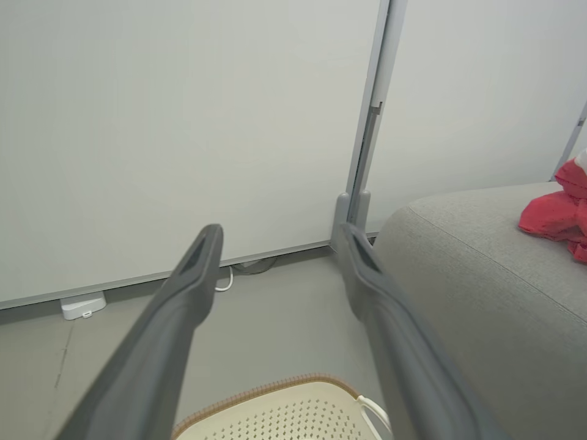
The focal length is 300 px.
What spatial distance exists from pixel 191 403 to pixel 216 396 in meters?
0.05

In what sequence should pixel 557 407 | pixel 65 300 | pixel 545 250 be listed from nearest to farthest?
pixel 557 407 → pixel 545 250 → pixel 65 300

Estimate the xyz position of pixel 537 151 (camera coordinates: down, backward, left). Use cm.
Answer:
(-28.0, -118.8, -99.0)

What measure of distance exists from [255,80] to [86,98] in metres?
0.33

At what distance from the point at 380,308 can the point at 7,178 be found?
0.72 m

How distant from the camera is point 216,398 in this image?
1.887ft

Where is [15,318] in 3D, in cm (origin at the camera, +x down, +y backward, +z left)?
(23.7, -68.2, 66.4)

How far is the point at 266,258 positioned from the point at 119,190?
0.49 meters

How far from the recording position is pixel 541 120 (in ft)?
3.61

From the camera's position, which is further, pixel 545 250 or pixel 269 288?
pixel 269 288

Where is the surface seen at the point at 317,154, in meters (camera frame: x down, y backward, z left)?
(-0.174, -0.792, -0.064)

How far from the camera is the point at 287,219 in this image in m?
0.85

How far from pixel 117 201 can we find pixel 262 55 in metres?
0.44

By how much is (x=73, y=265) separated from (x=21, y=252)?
10.0 cm

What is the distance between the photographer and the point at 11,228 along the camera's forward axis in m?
0.57

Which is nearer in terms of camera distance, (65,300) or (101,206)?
(101,206)

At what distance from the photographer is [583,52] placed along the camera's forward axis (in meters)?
1.01

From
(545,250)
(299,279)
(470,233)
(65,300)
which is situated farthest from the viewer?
(299,279)

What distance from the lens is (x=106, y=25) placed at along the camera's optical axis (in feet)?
1.59

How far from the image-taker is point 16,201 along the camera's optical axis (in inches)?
21.71

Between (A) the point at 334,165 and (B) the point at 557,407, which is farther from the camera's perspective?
(A) the point at 334,165

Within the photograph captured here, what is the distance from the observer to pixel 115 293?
0.79 metres

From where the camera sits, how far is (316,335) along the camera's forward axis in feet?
2.39
